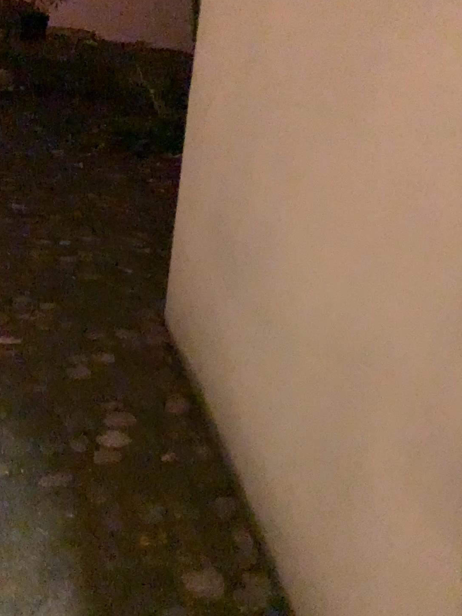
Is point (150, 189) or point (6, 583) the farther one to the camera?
point (150, 189)

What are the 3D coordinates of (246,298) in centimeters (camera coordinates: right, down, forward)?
(4, -2, 170)

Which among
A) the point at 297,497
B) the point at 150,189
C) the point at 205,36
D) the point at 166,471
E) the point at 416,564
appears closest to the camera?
the point at 416,564

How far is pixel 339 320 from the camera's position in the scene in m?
1.25

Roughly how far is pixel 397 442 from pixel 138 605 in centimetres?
74

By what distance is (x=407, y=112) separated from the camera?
41.0 inches

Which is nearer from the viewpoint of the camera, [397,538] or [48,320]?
[397,538]

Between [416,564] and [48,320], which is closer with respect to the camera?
[416,564]

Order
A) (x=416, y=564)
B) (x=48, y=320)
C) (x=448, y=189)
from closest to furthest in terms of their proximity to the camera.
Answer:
1. (x=448, y=189)
2. (x=416, y=564)
3. (x=48, y=320)

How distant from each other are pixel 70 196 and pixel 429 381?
10.5 ft

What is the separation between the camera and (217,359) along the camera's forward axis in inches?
76.1

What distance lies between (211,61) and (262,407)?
3.41 ft

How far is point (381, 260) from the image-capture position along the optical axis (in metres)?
1.11

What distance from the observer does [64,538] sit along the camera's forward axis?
157cm

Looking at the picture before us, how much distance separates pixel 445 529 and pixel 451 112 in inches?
22.7

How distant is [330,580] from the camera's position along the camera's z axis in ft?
4.24

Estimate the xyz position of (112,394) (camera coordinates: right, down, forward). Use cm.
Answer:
(-37, 27, 213)

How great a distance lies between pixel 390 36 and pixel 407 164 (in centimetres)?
21

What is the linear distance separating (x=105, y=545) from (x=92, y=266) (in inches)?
64.8

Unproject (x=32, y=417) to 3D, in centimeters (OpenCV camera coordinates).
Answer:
(-58, 32, 196)

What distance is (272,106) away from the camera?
1558 millimetres

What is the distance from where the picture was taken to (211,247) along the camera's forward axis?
199 cm

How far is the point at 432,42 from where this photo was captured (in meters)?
0.98
